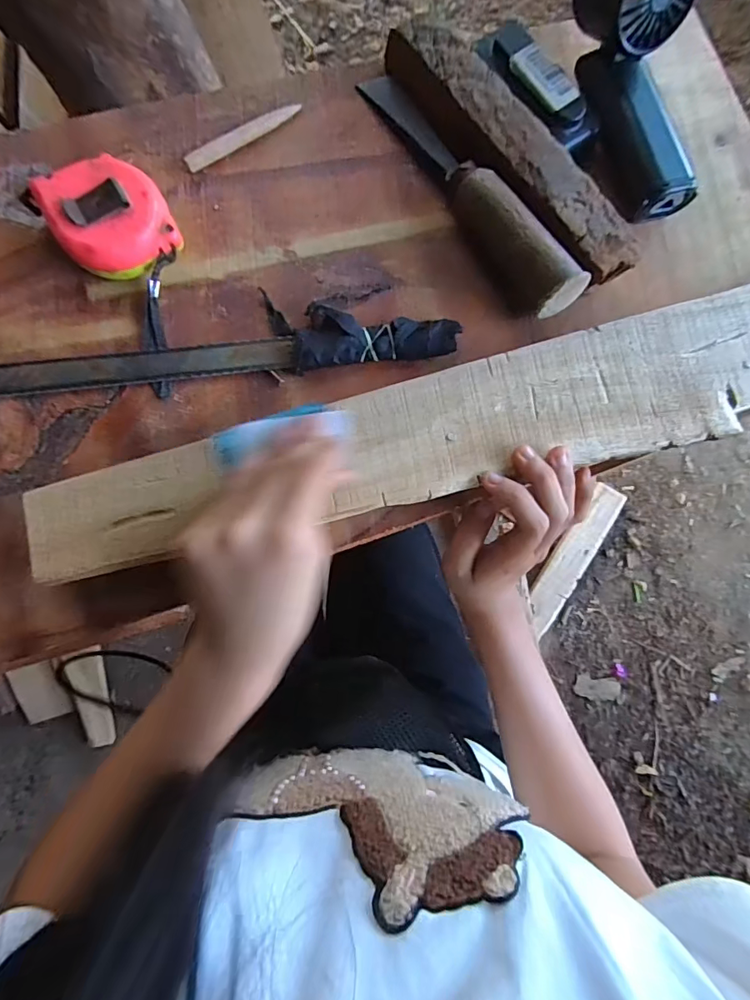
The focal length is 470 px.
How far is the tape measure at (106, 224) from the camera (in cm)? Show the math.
Opposite edges: (73, 163), (144, 275)
Real size ≈ 8.1 cm
Size in the image = √((144 − 73)² + (275 − 163)²) = 133 px
Depth = focal length × real size ÷ size in the image = 470 × 8.1 ÷ 133 = 28.6 cm
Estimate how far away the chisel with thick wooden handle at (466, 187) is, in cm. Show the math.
Opposite edges: (357, 83), (566, 309)
Real size ≈ 20.1 cm
Size in the image = √((566 − 357)² + (309 − 83)²) = 308 px
Depth = focal length × real size ÷ size in the image = 470 × 20.1 ÷ 308 = 30.7 cm
